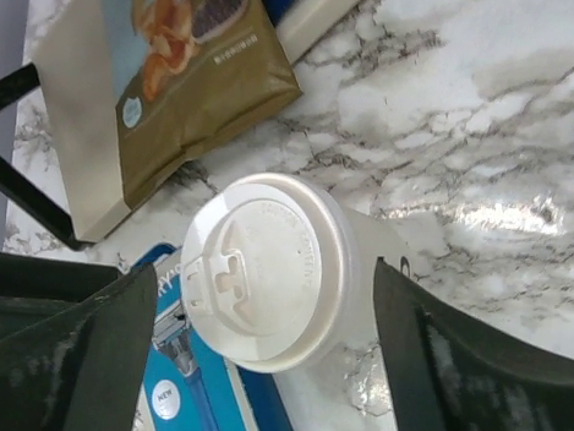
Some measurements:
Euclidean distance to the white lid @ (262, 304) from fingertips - 0.060 meters
